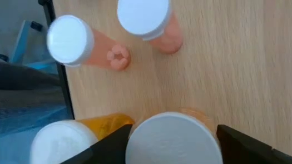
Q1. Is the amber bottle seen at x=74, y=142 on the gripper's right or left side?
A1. left

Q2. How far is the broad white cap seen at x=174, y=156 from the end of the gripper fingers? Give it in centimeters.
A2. 2.8

